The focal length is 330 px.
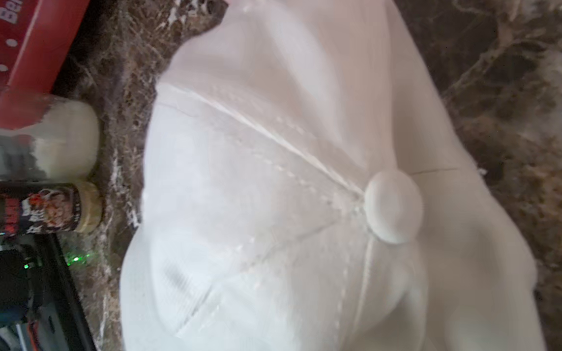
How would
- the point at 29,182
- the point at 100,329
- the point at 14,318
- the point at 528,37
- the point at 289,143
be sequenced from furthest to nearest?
the point at 14,318, the point at 100,329, the point at 29,182, the point at 528,37, the point at 289,143

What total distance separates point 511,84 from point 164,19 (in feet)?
0.724

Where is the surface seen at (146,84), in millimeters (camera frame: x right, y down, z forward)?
(-98, -62, 253)

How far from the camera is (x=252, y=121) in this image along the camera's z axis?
0.082 m

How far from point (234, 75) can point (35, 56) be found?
0.890 ft

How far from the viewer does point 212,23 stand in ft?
0.707

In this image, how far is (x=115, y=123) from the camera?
276mm

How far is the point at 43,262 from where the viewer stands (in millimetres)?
321

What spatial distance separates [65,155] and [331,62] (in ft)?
0.863

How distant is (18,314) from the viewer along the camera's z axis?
0.310 meters

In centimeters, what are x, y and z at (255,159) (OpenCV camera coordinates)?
(-0.6, -0.3, 7.8)

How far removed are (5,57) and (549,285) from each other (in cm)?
37.4

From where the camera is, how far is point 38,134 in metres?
0.264

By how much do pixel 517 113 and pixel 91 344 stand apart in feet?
1.111

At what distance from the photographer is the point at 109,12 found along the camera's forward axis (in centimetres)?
28.5

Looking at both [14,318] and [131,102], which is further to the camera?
[14,318]

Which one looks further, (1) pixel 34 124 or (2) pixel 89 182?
(2) pixel 89 182

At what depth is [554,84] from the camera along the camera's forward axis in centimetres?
11.4

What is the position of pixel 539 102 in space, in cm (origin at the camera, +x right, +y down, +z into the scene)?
(9.5, -2.5, 11.6)

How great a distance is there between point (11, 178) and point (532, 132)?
1.070 feet

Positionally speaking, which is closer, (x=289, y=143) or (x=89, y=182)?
(x=289, y=143)

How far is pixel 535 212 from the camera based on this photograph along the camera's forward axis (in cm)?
11.4

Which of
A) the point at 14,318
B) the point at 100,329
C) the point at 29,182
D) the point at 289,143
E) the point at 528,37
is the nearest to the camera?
the point at 289,143
